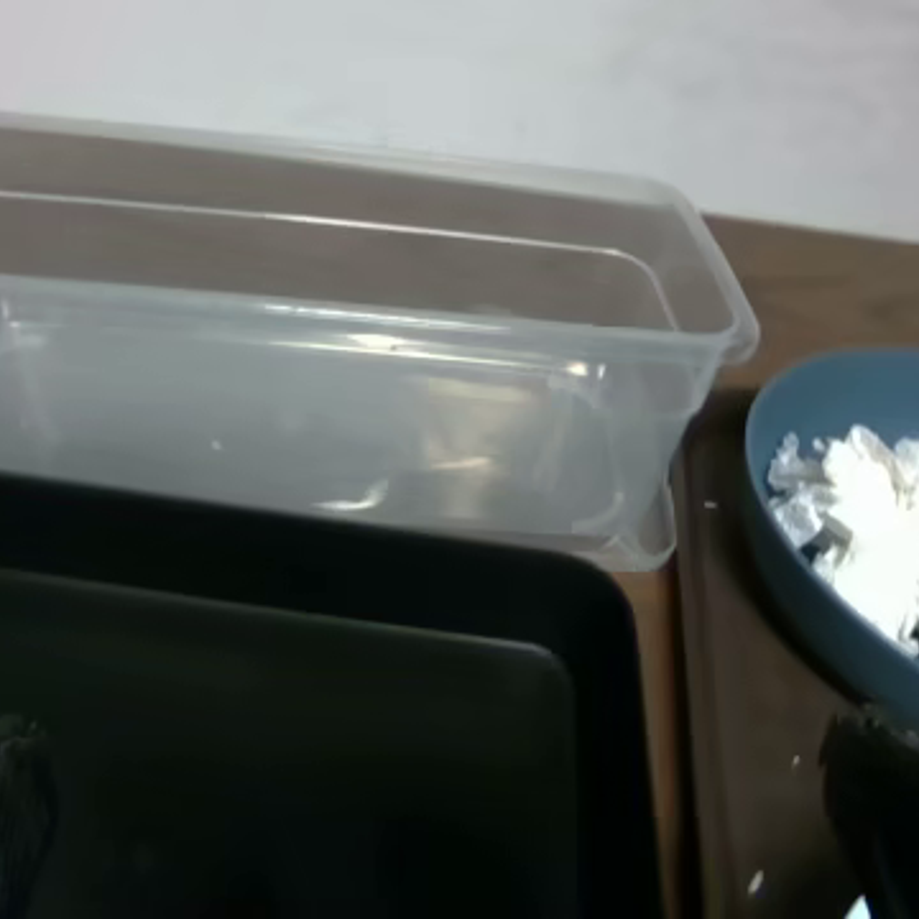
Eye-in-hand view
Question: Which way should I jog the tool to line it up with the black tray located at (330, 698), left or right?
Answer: left

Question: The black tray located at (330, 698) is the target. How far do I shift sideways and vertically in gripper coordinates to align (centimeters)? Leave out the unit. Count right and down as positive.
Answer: [-3.3, 11.6]

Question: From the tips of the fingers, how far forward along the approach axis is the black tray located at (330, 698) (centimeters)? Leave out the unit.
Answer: 13.7

